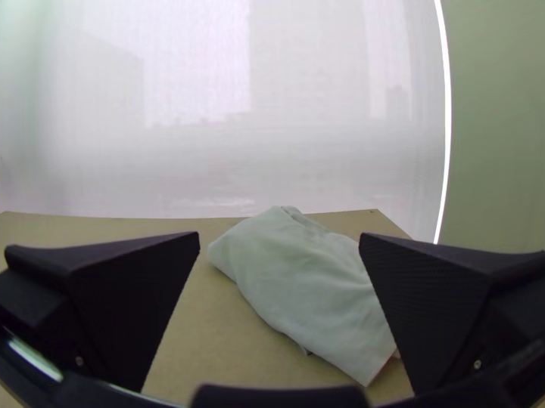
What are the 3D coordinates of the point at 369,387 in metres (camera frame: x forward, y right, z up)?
(0.168, 0.078, -0.159)

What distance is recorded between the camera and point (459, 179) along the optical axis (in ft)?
2.265

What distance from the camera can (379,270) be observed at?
90mm

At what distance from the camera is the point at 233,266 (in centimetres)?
33.4

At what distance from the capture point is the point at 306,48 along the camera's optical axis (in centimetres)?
56.8

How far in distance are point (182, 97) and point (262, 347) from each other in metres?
0.595

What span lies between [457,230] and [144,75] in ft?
3.664

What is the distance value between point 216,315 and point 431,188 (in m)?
0.718

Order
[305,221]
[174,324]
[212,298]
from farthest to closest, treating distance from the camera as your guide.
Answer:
[305,221]
[212,298]
[174,324]

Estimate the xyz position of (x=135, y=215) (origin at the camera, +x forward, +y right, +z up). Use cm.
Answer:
(69.5, -40.6, -4.4)

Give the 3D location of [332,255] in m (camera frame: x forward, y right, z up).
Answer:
(0.296, 0.070, -0.062)

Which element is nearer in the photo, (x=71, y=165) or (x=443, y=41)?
(x=443, y=41)

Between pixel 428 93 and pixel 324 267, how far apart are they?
638 millimetres

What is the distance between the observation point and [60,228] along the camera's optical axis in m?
0.480

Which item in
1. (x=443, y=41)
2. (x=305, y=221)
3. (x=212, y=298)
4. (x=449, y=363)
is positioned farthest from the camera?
(x=443, y=41)

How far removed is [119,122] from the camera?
2.000 feet

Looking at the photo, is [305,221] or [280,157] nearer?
[305,221]

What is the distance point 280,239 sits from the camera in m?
0.333

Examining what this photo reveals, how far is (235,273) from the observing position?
0.327m

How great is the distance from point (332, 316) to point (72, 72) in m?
0.905

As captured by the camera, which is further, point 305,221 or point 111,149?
point 111,149

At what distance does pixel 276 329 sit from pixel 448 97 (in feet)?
2.564

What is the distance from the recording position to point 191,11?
523 millimetres
